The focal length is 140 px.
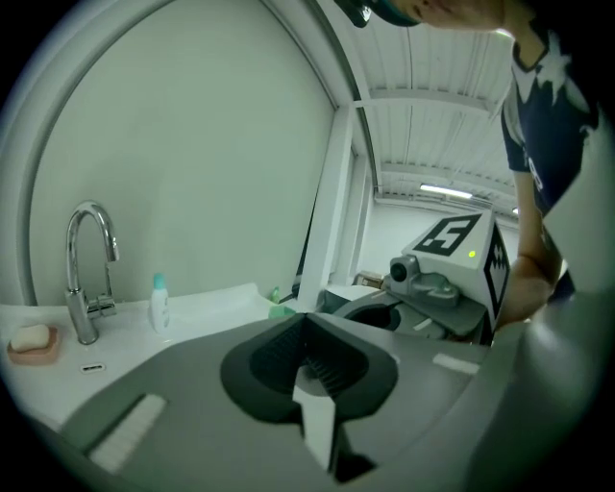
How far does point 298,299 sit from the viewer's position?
130.1cm

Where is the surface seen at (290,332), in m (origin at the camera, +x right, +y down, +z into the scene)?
(-0.010, 0.058, 0.087)

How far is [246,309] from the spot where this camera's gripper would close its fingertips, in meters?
0.43

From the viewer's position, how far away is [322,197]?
1.28 metres

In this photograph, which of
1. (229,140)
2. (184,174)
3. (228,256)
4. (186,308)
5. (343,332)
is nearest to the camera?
(343,332)

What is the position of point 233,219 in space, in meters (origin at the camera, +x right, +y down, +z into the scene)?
(-0.340, -0.118, 0.630)

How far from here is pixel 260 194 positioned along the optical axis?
0.74 m

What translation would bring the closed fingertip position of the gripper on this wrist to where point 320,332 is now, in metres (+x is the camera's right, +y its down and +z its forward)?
(0.001, 0.002, -0.026)

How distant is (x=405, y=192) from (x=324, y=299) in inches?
145.74

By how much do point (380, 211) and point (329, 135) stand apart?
9.280ft

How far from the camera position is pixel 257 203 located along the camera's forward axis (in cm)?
73.4

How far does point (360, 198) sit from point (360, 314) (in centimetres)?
219.2

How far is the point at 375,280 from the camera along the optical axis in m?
2.50

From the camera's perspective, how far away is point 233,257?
0.68 m

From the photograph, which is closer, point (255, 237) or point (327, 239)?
point (255, 237)

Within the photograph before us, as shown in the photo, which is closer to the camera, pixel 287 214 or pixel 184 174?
pixel 184 174

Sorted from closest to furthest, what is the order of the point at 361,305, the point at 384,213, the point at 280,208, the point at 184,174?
the point at 361,305
the point at 184,174
the point at 280,208
the point at 384,213

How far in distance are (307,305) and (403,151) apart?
2.83 m

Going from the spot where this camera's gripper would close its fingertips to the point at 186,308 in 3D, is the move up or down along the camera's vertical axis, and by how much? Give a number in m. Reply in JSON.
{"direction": "down", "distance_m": 0.125}

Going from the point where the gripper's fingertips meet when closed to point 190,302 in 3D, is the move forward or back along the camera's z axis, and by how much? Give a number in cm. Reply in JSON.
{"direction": "forward", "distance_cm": 22.3}

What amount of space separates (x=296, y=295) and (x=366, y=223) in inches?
83.72

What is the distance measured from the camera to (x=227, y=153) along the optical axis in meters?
0.51

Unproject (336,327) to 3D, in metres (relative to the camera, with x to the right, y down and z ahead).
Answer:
(0.019, 0.050, 0.080)

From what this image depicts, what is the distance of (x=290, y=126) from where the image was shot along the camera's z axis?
0.78 meters

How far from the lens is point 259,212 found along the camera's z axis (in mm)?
770

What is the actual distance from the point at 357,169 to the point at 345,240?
3.780 ft
